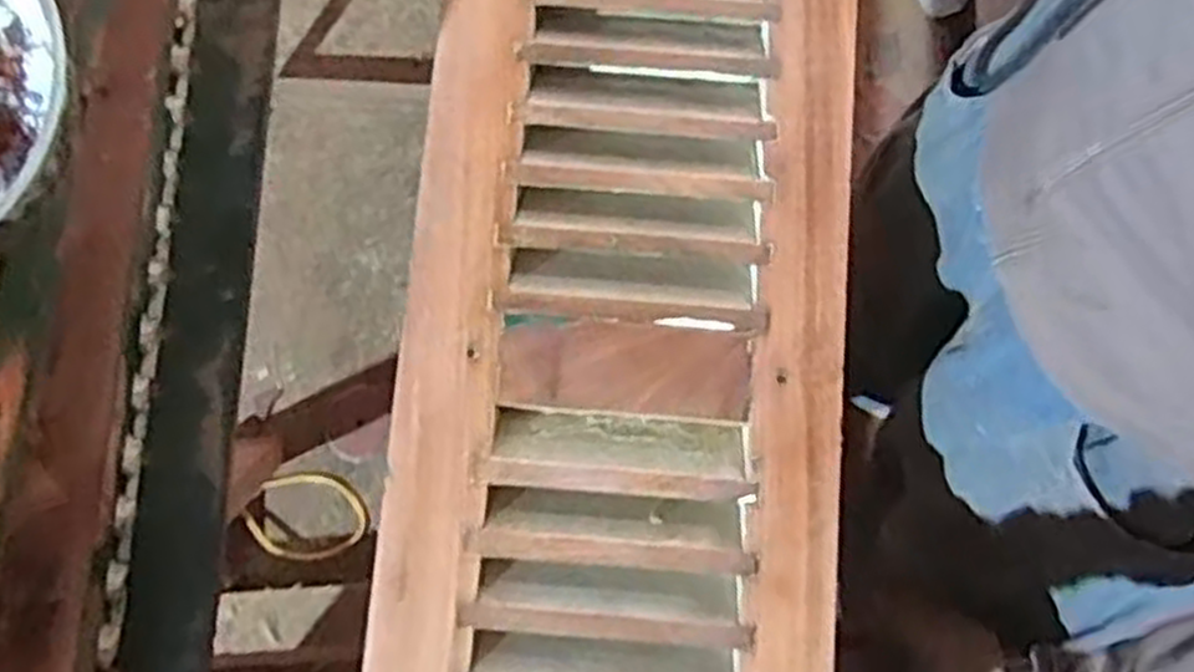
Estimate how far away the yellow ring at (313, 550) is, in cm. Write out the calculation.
Edges: (241, 519), (371, 519)
Physical span: about 17.7 cm
Apparent span = 371 - 241 = 130 px
Focal length: about 980 px
Distance = focal length * physical span / apparent span = 980 * 17.7 / 130 = 133.4 cm
